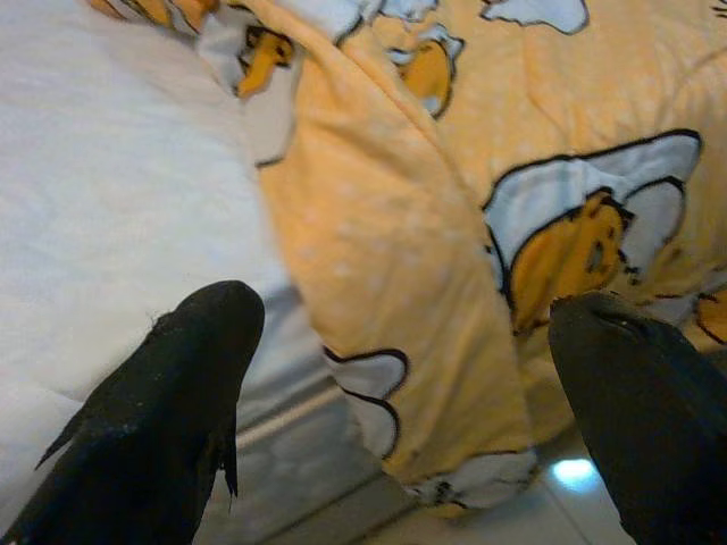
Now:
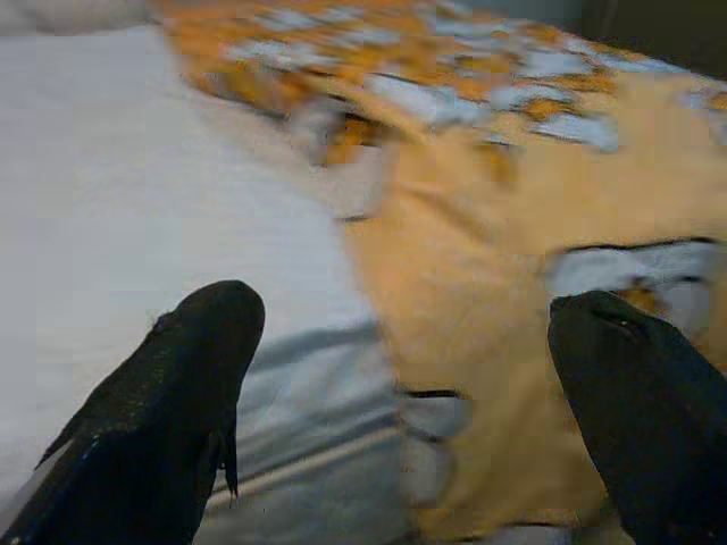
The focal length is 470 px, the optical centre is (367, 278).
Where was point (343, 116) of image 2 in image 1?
[246, 30]
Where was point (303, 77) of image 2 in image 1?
out of view
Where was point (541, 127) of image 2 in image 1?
[493, 10]
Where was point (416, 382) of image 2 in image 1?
[345, 346]
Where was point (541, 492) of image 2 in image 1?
[505, 424]
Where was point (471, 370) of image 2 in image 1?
[407, 325]
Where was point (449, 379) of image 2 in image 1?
[382, 338]
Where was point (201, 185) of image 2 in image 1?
[100, 138]
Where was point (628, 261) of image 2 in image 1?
[585, 172]
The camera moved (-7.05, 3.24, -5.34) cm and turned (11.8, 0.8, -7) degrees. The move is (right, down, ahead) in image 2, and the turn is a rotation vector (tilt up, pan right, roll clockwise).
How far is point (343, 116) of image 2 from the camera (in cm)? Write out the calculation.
Same point in image 1: (246, 30)
Lens distortion: small
Corrected for the turn = (246, 30) rotated by (-11.8, -0.8, 7) degrees = (272, 130)
Disparity in x = 272 − 343 = -71 px
Pixels from centre = 272 − 367 = -95 px
Depth = (focal length × move right − pixels from centre × move ahead) ÷ disparity = (470 × (-7.05) − (-95) × (-5.34)) ÷ (-71) = (-3313.5 − 507.3) ÷ (-71) = -3820.8 ÷ (-71) = 53.8 cm
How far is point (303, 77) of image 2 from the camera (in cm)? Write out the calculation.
Same point in image 1: out of view, so can't triangulate
Estimated depth ≈ 56.4 cm
